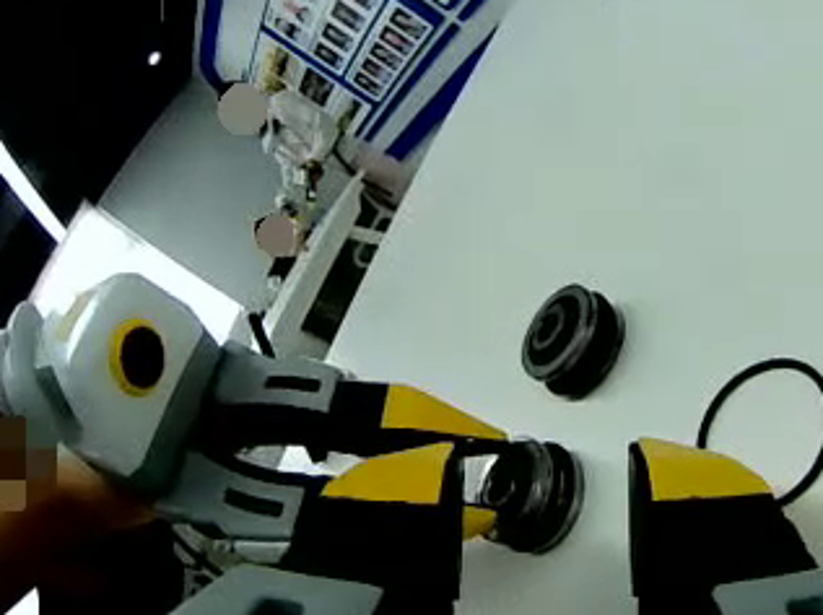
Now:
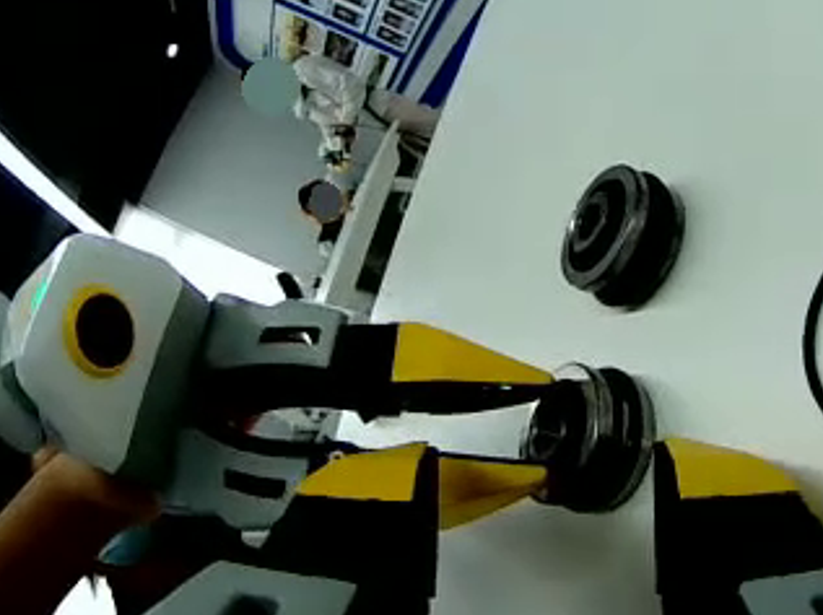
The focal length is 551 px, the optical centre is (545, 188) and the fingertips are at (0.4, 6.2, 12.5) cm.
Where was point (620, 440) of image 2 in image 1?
[555, 499]
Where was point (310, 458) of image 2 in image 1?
[305, 486]
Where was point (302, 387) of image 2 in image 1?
[301, 427]
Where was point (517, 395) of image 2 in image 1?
[480, 448]
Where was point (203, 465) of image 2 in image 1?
[204, 482]
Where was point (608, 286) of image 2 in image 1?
[558, 380]
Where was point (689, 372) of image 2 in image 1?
[615, 450]
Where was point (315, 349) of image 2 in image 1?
[315, 396]
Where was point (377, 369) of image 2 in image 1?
[369, 417]
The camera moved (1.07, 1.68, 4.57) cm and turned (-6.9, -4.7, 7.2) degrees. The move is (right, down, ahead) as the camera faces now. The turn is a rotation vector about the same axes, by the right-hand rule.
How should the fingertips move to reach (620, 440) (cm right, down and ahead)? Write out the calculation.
Match in image 1: (555, 499)
Lens distortion: too large to triangulate
Depth by eye: about 12.7 cm
Right of the camera: about 1.9 cm
Down from the camera: about 6.3 cm
Offset = (right, down, depth) - fingertips = (1.9, 6.3, 12.7) - (0.4, 6.2, 12.5) = (1.5, 0.1, 0.2) cm
Between the fingers? yes
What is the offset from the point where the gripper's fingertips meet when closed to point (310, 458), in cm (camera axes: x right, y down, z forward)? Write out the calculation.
Match in image 1: (305, 486)
Lens distortion: significant, but it mostly cancels in the depth
With the camera's turn undone = (305, 486) rotated by (6.9, 4.7, -7.2) degrees = (400, 421)
Disparity in x = 400 - 310 = 90 px
Pixels from centre = 400 - 545 = -145 px
Depth = (focal length * move right - pixels from centre * move ahead) / disparity = (551 * 1.07 - (-145) * 4.57) / 90 = (589.57 - (-662.65)) / 90 = 1252.22 / 90 = 13.9 cm
Right of the camera: about -7.0 cm
Down from the camera: about 8.0 cm
Offset = (right, down, depth) - fingertips = (-7.0, 8.0, 13.9) - (0.4, 6.2, 12.5) = (-7.4, 1.8, 1.4) cm
Between the fingers? no
